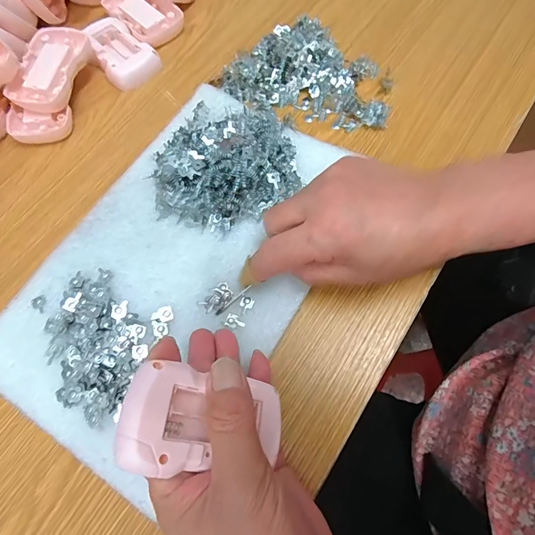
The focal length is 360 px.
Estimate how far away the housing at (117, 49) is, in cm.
37.3
